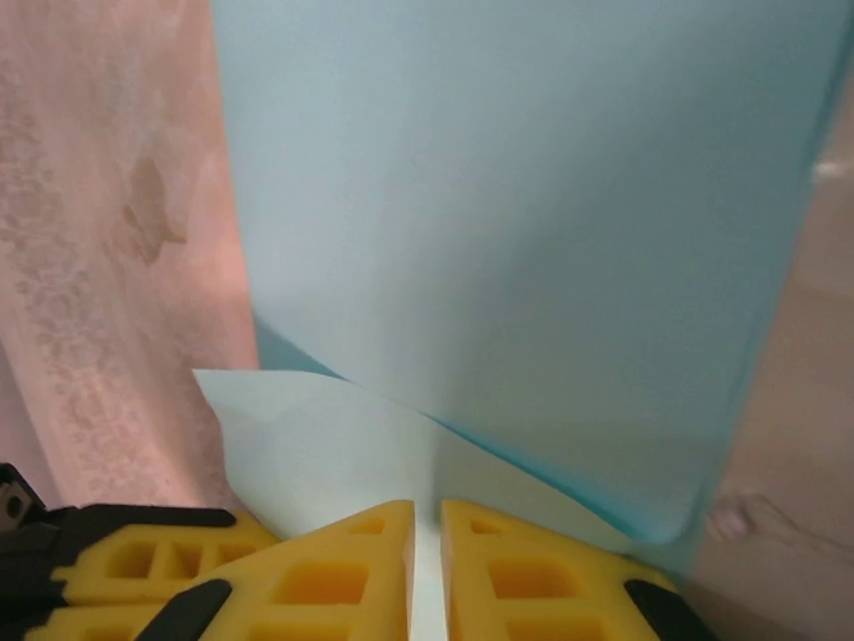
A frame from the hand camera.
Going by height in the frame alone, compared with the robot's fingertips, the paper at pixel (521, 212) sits higher.
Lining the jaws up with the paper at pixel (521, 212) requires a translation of 11 millimetres right and 56 millimetres up.
